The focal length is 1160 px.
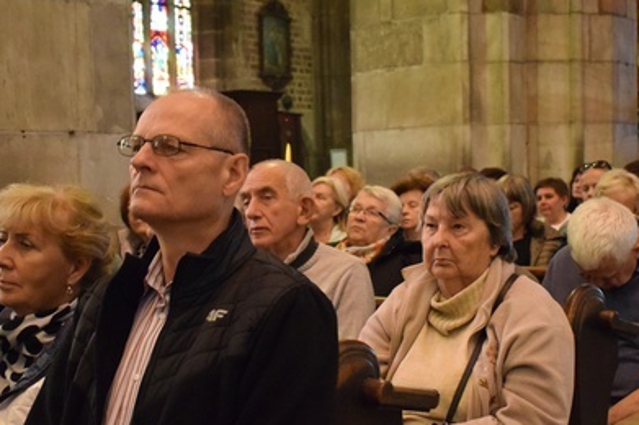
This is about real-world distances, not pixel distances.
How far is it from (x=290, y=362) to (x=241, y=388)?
9cm

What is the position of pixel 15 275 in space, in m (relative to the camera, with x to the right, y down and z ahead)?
(-0.72, 0.15, 2.76)

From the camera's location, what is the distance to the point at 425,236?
302cm

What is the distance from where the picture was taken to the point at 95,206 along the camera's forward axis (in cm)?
290

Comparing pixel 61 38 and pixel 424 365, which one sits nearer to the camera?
pixel 424 365

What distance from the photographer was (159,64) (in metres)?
19.2

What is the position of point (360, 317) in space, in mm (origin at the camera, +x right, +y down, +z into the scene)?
(133, 343, 3764)

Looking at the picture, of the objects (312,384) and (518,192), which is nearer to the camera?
(312,384)

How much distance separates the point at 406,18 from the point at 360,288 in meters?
5.55

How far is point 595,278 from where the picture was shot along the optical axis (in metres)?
3.67

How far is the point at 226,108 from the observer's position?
2130 millimetres

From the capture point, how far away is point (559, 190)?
22.7 ft

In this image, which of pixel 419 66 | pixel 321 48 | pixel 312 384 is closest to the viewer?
pixel 312 384

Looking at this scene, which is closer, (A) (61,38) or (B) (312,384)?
(B) (312,384)

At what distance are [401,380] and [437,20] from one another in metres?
6.25

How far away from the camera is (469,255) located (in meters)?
2.94

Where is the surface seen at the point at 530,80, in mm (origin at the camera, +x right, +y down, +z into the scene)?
(1654, -1031, 9128)

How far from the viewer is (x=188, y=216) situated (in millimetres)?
2051

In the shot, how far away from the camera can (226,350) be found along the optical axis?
1.90 metres

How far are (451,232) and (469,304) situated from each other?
19 centimetres

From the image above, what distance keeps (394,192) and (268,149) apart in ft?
32.8

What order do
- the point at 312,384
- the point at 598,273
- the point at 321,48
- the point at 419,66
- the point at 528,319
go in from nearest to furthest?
the point at 312,384
the point at 528,319
the point at 598,273
the point at 419,66
the point at 321,48

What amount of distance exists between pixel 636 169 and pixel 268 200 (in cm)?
384
